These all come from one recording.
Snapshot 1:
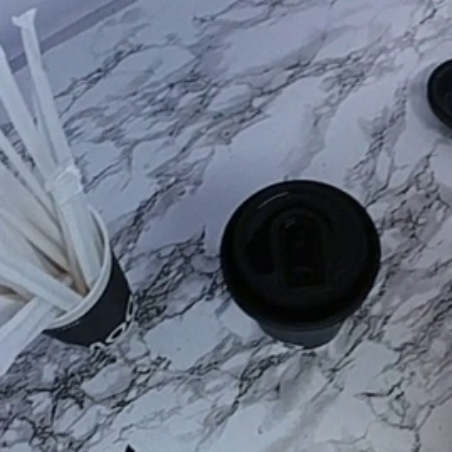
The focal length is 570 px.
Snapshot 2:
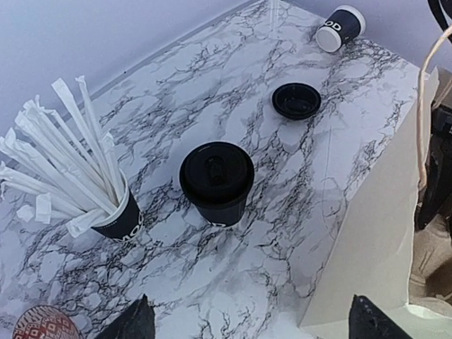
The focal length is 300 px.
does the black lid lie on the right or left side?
right
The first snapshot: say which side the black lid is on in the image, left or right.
right
